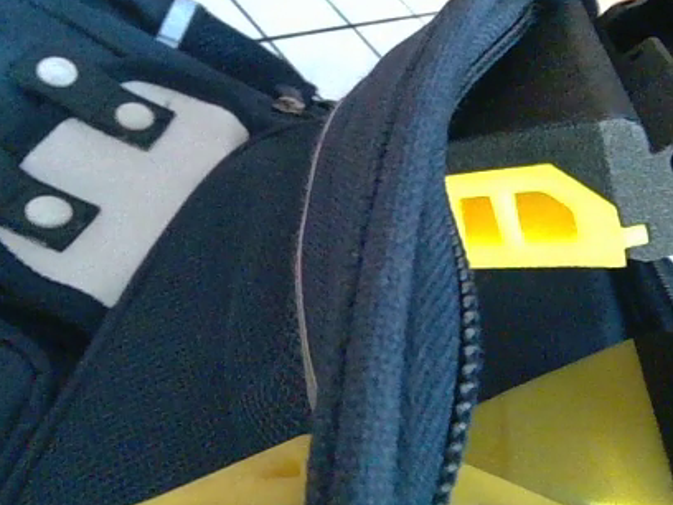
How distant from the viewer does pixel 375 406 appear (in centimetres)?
6.3

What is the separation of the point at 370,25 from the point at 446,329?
0.53 m

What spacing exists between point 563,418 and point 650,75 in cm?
9.4

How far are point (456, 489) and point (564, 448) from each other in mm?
98

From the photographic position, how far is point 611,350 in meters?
0.18

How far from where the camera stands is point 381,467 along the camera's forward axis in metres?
0.06

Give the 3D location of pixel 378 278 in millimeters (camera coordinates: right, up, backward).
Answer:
(4, -3, -68)

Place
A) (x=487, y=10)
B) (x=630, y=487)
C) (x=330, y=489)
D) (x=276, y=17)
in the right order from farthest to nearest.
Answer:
(x=276, y=17) → (x=630, y=487) → (x=487, y=10) → (x=330, y=489)

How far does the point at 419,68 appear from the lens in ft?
0.27

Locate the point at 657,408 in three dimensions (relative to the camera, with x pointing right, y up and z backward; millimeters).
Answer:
(79, -38, -160)

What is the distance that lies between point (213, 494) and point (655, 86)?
3.42 inches

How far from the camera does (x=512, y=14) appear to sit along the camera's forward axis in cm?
10.4

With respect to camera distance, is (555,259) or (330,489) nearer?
(330,489)

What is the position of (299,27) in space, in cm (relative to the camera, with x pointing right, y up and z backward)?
(-2.8, 17.3, -49.7)

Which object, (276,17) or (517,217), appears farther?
(276,17)

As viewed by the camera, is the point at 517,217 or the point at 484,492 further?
the point at 517,217

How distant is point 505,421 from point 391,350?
11.7cm

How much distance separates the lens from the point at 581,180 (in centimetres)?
9.4

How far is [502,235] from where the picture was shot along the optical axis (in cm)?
10.6

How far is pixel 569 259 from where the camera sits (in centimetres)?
10.3

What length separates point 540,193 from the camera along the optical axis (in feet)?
0.34

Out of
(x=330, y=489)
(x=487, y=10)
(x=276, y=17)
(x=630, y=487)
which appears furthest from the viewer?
(x=276, y=17)
